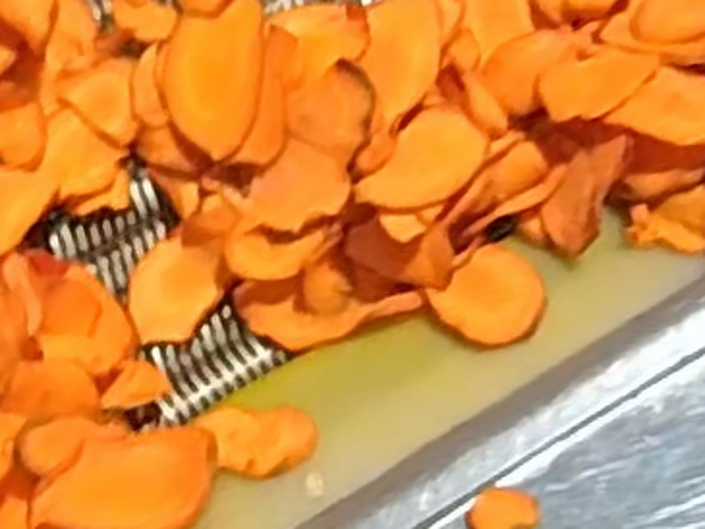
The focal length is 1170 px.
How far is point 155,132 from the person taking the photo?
1.430 feet

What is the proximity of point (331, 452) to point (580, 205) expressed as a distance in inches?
4.81

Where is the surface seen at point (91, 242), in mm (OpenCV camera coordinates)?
(-99, -9, 440)

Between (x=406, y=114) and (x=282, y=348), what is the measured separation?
0.096 meters

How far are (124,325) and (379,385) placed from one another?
0.098 metres

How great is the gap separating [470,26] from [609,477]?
0.191 metres

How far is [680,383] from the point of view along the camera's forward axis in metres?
0.384

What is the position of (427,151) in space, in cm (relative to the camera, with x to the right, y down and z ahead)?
(2.6, -3.9, 41.4)

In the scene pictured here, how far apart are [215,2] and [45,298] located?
128mm

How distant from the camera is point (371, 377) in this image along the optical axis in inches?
15.98

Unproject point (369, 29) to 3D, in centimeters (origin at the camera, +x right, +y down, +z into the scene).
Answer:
(0.6, -8.7, 44.0)

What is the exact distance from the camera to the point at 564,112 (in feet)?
1.386

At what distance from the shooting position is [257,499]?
38.5 centimetres

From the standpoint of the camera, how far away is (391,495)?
0.372 m

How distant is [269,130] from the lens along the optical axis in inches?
16.83

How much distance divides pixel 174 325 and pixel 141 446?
0.188 ft

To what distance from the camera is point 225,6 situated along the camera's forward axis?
442 millimetres

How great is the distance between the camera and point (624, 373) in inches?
15.14
